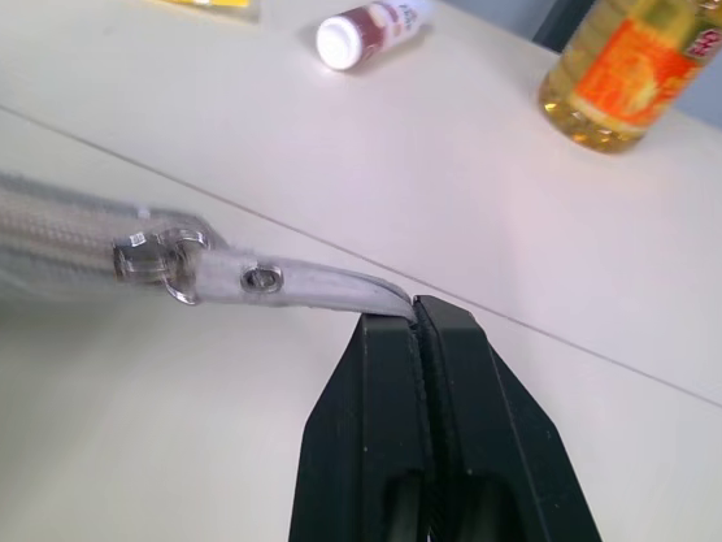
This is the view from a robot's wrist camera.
1. Tell me how far it is between the surface at (x=352, y=34) and the surface at (x=360, y=324). Measure in cm. Round it. Answer in a sentence.
The actual distance between the surface at (x=352, y=34) and the surface at (x=360, y=324) is close to 36 centimeters.
2. I want to know how far the surface at (x=360, y=324) is from the camera. Measure in cm. Round it. Answer in a sentence.
The surface at (x=360, y=324) lies at roughly 8 centimeters from the camera.
3. Range to the surface at (x=394, y=26), in cm? Round it. Answer in a sentence.
The surface at (x=394, y=26) lies at roughly 43 centimeters from the camera.
4. What is the distance between the camera and the surface at (x=347, y=39), in cm? Round it. Answer in a sentence.
The estimated depth of the surface at (x=347, y=39) from the camera is 39 centimeters.
5. camera to the surface at (x=336, y=42) distance pls
Measure in cm. Round it. Answer in a sentence.
From the viewpoint of this photo, the surface at (x=336, y=42) is 39 centimeters away.
